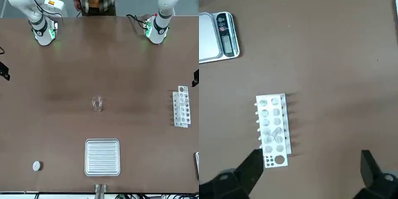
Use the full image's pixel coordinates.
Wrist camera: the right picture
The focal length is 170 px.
[INFO] the test tube located at 274,134 horizontal offset from tool tip: 14.2 cm left
[INFO] tool tip to the test tube located at 274,134 along axis: 34.3 cm
